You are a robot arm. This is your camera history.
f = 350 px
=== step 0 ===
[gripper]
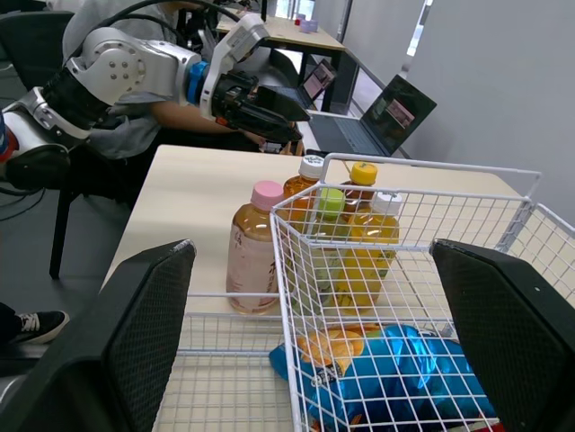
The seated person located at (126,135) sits 96.6 cm from the camera.
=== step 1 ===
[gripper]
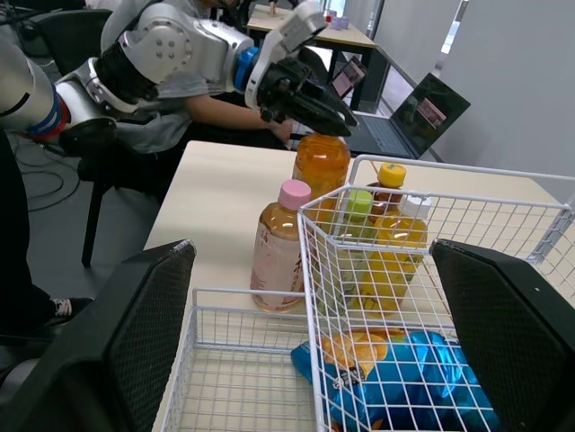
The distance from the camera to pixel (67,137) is 36.9 cm.
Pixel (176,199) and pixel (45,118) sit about 21.8 cm from each other.
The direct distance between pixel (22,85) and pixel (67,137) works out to 7.2 cm.
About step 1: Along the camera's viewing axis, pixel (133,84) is 36.1 cm out.
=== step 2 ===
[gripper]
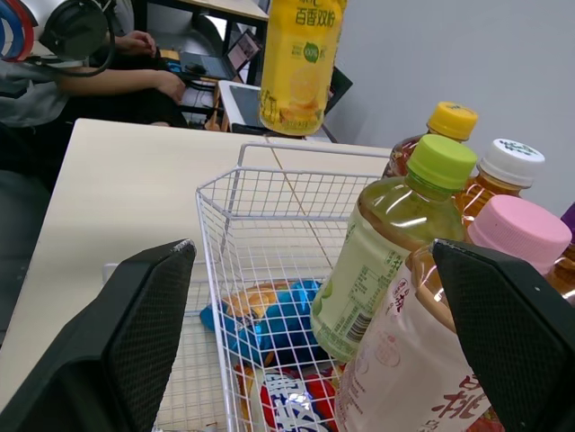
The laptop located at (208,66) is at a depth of 155.5 cm.
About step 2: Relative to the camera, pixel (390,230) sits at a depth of 18.4 cm.
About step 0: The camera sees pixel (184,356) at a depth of 33.5 cm.
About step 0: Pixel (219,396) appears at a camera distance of 30.8 cm.
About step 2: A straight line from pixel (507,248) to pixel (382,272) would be 7.8 cm long.
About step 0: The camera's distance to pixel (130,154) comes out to 99.8 cm.
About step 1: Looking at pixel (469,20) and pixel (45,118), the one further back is pixel (469,20).
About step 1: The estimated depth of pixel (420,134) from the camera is 104.6 cm.
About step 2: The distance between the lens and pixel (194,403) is 32.2 cm.
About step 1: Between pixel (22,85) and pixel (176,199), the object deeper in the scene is pixel (176,199).
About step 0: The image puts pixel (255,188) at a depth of 32.9 cm.
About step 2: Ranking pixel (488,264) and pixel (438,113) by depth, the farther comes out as pixel (438,113).
